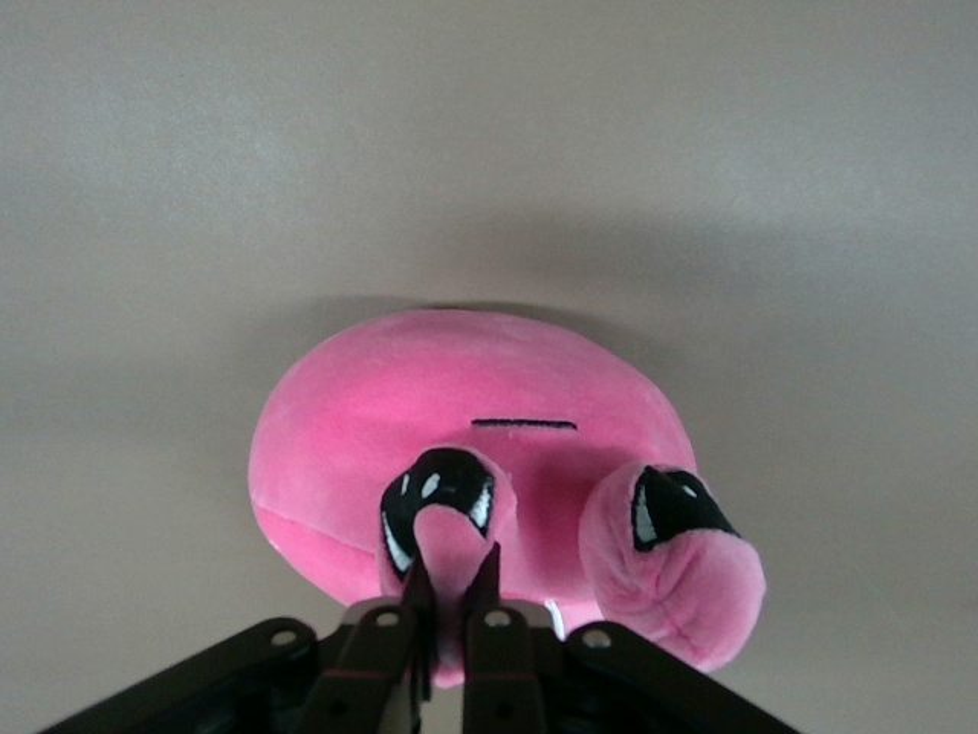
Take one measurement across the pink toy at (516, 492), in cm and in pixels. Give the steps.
True size: about 14.8 cm
Edge pixels: (254, 507), (702, 483)
Size in pixels = sqrt((702 - 254)^2 + (507 - 483)^2) = 449 px
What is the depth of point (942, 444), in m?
0.36
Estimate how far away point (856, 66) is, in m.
0.29
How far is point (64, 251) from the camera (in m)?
0.28
